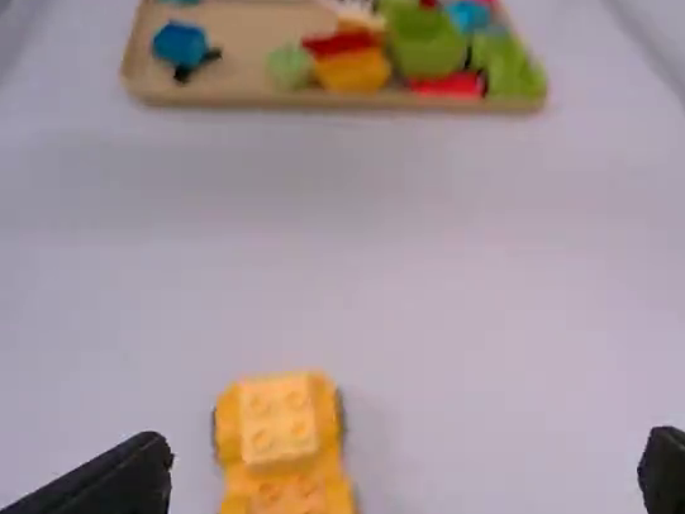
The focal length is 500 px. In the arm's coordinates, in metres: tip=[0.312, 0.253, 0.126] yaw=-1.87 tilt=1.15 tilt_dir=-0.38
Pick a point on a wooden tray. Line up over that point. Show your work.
Wooden tray: at (236, 80)
Spot straight below the gripper: below the image
Gap right in the image ≈ -0.125 m
Gap up in the image ≈ 0.369 m
Image right, in the arm's axes = (cos(yaw), sin(yaw)) = (cos(-1.87), sin(-1.87)) = (-0.295, -0.956)
Image up, in the arm's axes = (-sin(yaw), cos(yaw)) = (0.956, -0.295)
Move = gap right · image right + gap up · image up = -0.125 · (-0.295, -0.956) + 0.369 · (0.956, -0.295) = (0.390, 0.011) m
Target = tip + move = (0.312, 0.253) + (0.390, 0.011) = (0.702, 0.264) m
Length of the move = √(0.390² + 0.011²) = 0.390 m
Already lined up (within 0.02 m)? 0.390 ≥ 0.02, so no
